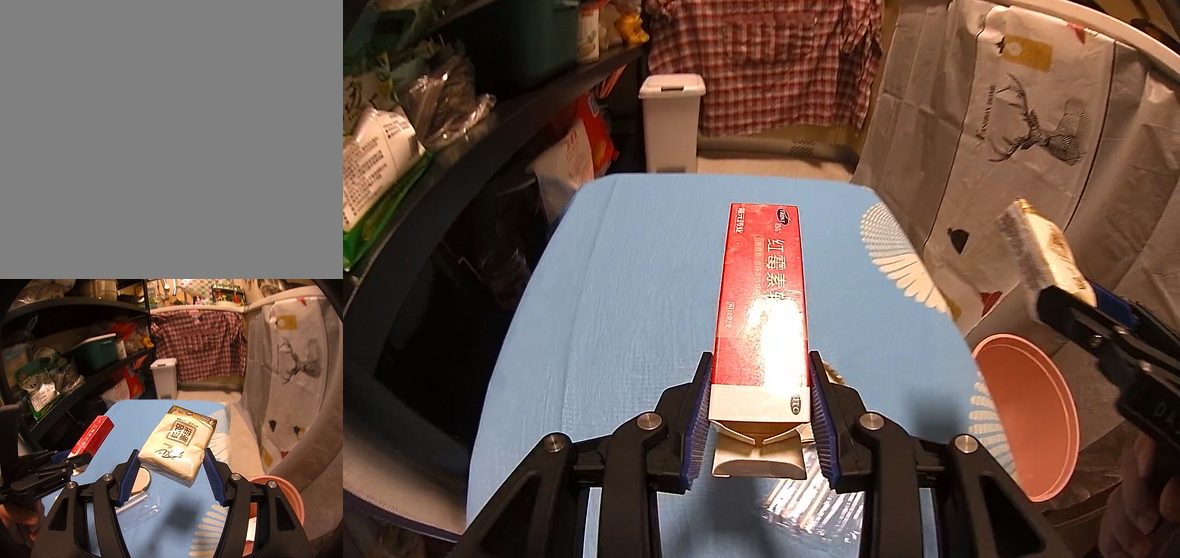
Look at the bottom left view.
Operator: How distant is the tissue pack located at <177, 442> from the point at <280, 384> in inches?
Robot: 20.9 inches.
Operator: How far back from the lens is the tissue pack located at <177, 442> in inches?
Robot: 4.6 inches.
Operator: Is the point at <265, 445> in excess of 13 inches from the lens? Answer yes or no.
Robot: Yes.
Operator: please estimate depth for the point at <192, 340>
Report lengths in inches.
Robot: 37.9 inches.
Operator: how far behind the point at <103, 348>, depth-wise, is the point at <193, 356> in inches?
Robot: 21.3 inches.
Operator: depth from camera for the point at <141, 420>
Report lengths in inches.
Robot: 17.6 inches.
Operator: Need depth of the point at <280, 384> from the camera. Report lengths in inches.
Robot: 14.9 inches.
